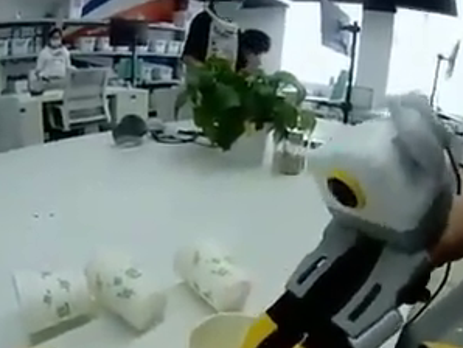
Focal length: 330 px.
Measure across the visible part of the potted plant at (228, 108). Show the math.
Real span ≈ 38.7 cm
Edge pixels: (177, 98), (313, 126)
Span in pixels = √((313 − 177)² + (126 − 98)²) = 139 px
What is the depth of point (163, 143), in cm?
110.0
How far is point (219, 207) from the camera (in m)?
0.666
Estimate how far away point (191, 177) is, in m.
0.813
